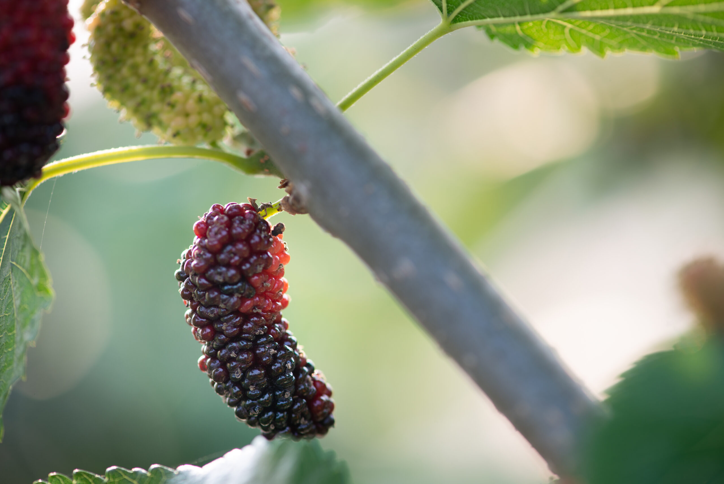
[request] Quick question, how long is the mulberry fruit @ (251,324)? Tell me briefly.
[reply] Maybe 0.028 m.
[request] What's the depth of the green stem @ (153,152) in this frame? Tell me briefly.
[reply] Somewhere near 0.083 m.
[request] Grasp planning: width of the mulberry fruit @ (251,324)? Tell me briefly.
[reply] The mulberry fruit @ (251,324): about 0.011 m.
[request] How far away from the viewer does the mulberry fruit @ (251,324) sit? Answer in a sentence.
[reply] It's roughly 0.081 m from the lens.
